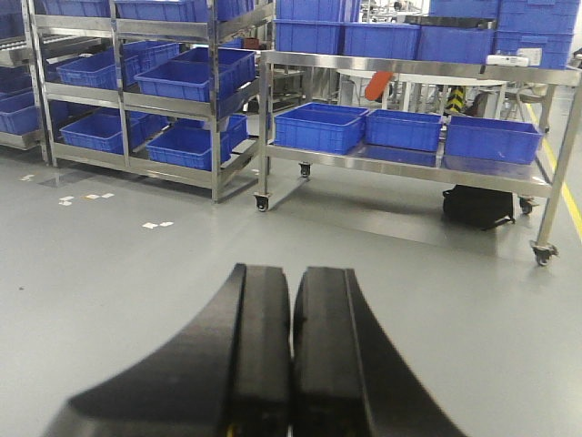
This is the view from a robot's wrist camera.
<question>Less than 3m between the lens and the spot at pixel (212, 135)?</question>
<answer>yes</answer>
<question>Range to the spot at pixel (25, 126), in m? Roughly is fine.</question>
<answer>about 2.9m</answer>
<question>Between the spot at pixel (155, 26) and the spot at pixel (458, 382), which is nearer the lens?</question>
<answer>the spot at pixel (458, 382)</answer>
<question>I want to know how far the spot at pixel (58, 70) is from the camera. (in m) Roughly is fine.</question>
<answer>about 2.7m</answer>
